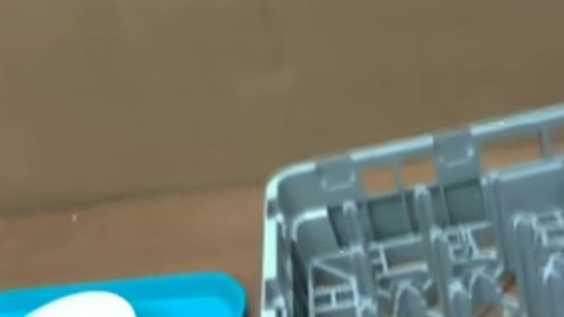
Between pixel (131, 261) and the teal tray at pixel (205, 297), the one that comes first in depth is the teal tray at pixel (205, 297).
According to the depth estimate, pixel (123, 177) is 30 in from the camera.
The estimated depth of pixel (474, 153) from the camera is 20 in.
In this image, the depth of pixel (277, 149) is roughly 28 in.
